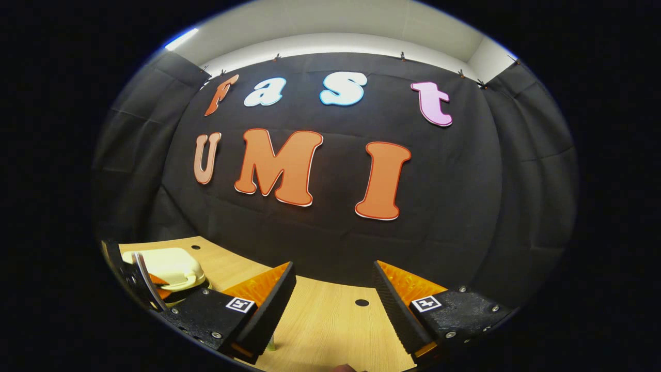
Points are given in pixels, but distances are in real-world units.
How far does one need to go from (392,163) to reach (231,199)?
68.6 cm

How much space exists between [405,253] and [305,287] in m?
0.414

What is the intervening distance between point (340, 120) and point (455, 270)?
2.817ft

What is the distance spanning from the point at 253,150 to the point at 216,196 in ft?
1.076

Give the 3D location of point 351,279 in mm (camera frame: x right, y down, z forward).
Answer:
(80, 412, 584)

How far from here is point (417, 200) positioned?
526 millimetres

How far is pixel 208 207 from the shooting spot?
0.685 meters

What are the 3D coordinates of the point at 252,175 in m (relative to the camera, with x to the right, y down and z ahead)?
(-0.328, -0.069, 0.625)

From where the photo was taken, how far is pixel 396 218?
539mm

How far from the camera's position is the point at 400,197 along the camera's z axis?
1.755 ft

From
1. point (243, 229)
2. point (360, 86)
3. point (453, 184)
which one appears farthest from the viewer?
point (243, 229)

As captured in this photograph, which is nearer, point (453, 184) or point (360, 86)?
point (453, 184)

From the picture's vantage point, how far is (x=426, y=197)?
20.46 inches

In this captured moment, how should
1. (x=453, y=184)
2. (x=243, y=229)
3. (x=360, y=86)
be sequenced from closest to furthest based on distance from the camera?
(x=453, y=184)
(x=360, y=86)
(x=243, y=229)

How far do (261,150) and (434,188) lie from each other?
0.685 metres

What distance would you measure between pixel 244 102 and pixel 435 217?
1045 millimetres

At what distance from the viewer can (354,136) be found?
556 mm

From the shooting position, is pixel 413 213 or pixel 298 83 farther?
pixel 298 83

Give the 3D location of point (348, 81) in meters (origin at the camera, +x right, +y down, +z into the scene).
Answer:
(0.067, -0.519, 0.558)

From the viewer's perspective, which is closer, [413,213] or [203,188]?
[413,213]

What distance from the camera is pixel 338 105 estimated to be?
56.5cm

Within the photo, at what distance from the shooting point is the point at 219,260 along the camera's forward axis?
1.893 feet

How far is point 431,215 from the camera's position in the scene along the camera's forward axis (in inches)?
20.35
